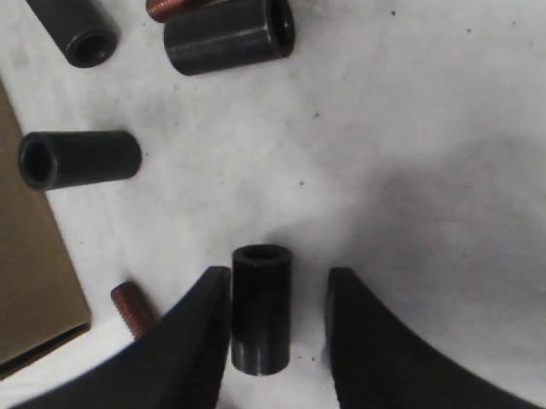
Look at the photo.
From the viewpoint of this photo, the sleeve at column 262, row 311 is 11.4 cm away.
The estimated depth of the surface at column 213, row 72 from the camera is 13.2 cm.
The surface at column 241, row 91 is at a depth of 12.9 cm.
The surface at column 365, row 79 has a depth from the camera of 11.3 cm.
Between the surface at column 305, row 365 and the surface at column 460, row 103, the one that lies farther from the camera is the surface at column 305, row 365.
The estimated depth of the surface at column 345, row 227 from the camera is 12.1 cm.
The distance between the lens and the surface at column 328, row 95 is 11.8 cm.
